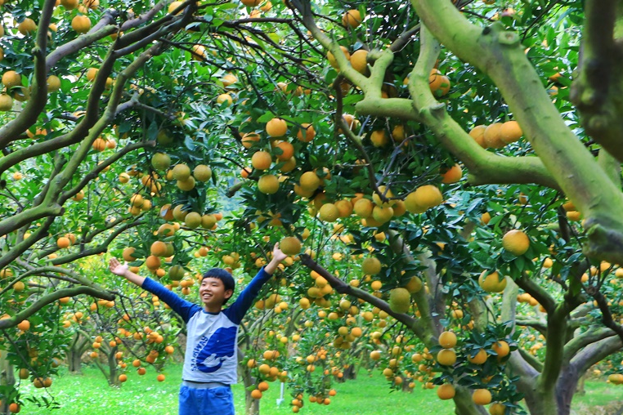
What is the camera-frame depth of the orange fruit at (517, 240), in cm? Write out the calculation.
Edges: (502, 242), (529, 242)
Real size parallel to the image plane ≈ 10.8 cm
Size in pixels = 529 - 502 = 27 px
Focal length ≈ 730 px
Distance = focal length · real size / size in pixels = 730 · 10.8 / 27 = 292.0 cm
